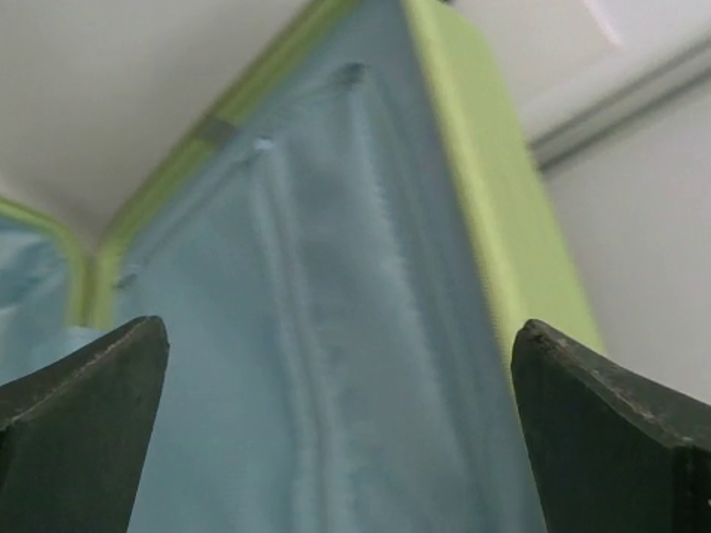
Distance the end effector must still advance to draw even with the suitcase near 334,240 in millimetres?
Approx. 161 millimeters.
